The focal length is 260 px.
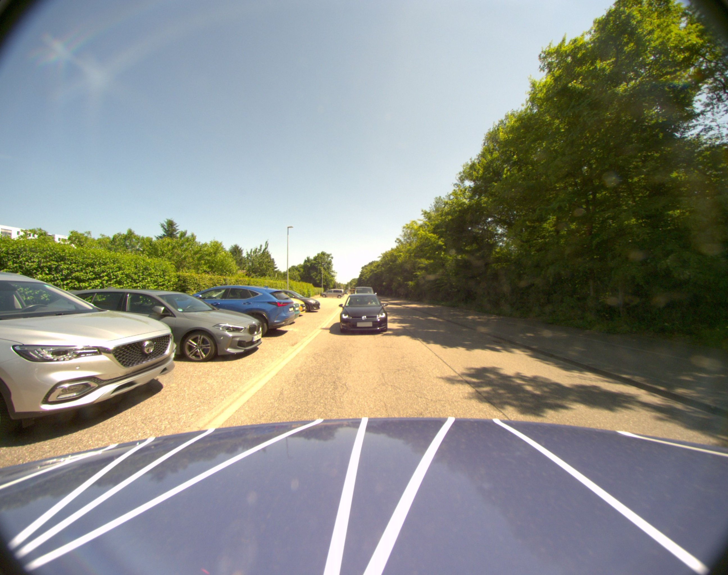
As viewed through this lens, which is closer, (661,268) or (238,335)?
(238,335)

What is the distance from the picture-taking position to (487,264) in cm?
2171

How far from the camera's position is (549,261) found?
13.3m

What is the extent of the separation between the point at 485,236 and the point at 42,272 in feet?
74.7

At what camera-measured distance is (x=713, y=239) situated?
5969 mm

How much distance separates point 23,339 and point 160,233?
58.5 m

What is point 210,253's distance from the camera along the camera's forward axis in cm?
1574

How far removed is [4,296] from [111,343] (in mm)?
1671

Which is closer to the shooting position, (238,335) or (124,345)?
(124,345)

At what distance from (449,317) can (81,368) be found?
17376 millimetres

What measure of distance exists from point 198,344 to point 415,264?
4009cm

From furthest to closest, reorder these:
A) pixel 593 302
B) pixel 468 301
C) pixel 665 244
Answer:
pixel 468 301 > pixel 593 302 > pixel 665 244

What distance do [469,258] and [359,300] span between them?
14.5 meters

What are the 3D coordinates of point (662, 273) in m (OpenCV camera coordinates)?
(7.75, -0.44, 6.67)

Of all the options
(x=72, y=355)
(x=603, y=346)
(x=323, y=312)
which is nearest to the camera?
(x=72, y=355)

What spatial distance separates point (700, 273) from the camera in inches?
241

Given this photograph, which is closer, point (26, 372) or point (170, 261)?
point (26, 372)

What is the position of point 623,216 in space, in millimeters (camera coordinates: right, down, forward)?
(8424, -2403, 8360)

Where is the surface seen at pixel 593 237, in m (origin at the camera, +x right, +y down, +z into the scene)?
(10.45, -2.42, 11.71)

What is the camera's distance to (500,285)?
20493 mm

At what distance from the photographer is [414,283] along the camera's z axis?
125 feet

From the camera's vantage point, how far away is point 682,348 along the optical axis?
7518 mm

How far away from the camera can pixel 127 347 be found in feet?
10.3
